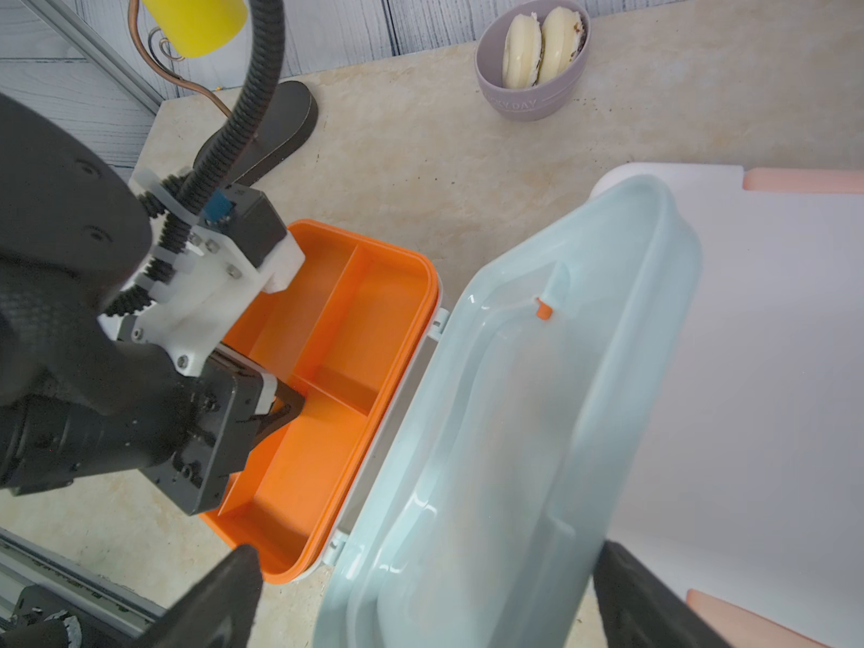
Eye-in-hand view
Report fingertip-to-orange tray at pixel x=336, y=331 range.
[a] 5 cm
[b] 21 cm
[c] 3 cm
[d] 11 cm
[b] 21 cm
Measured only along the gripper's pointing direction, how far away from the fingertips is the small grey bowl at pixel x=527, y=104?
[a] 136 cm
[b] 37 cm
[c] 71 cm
[b] 37 cm
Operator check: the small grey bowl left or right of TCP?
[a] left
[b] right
[b] right
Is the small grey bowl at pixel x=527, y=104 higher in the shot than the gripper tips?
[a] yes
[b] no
[a] yes
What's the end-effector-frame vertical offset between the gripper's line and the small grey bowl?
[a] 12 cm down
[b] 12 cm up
[b] 12 cm up
